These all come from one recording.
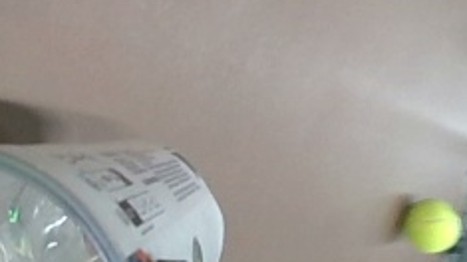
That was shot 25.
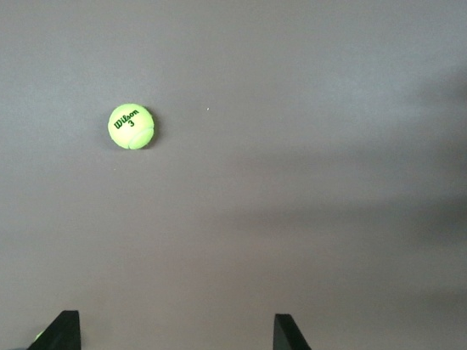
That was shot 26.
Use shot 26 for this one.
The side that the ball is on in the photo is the left.
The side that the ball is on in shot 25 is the right.
